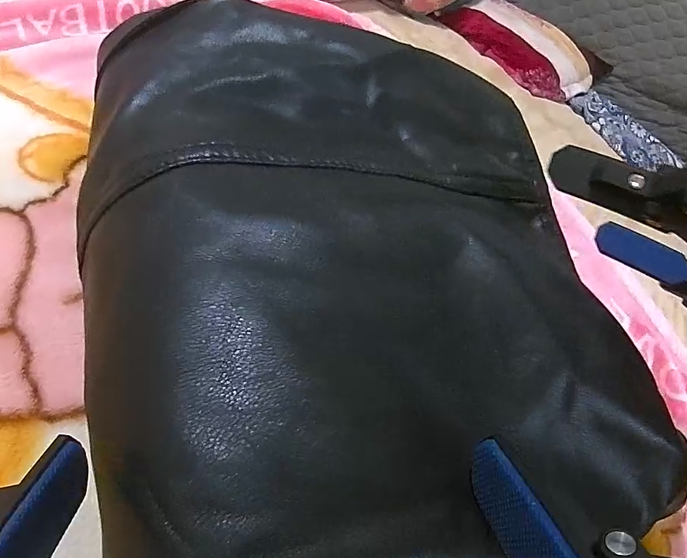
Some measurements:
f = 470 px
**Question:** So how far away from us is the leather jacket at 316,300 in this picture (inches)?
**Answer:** 5.0 in.

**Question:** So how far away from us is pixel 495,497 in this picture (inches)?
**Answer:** 3.9 in.

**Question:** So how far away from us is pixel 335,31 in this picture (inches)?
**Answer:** 8.3 in.

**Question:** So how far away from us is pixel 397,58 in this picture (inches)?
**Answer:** 8.4 in.

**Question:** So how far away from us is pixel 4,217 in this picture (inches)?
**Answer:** 8.4 in.

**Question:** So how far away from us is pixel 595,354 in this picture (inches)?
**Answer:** 6.0 in.

